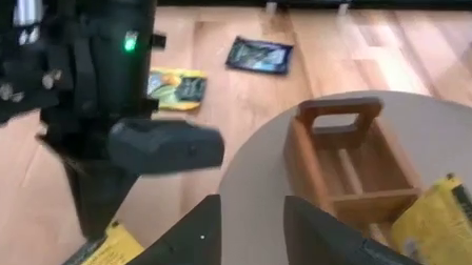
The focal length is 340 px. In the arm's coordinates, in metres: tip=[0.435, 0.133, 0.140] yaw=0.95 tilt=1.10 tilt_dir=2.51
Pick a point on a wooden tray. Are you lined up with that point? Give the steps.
Wooden tray: pixel (352, 175)
Going straight down, the gripper lands: below the image
Error right in the image ≈ 0.102 m
Error up in the image ≈ 0.127 m
Image right, in the arm's axes = (cos(yaw), sin(yaw)) = (cos(0.95), sin(0.95)) = (0.582, 0.813)
Image up, in the arm's axes = (-sin(yaw), cos(yaw)) = (-0.813, 0.582)
Move = error right × image right + error up × image up = 0.102 × (0.582, 0.813) + 0.127 × (-0.813, 0.582) = (-0.044, 0.157) m
Target = tip + move = (0.435, 0.133) + (-0.044, 0.157) = (0.391, 0.290) m
Distance to move = √((-0.044)² + 0.157²) = 0.163 m
Lined up (within 0.02 m)? 0.163 ≥ 0.02, so no
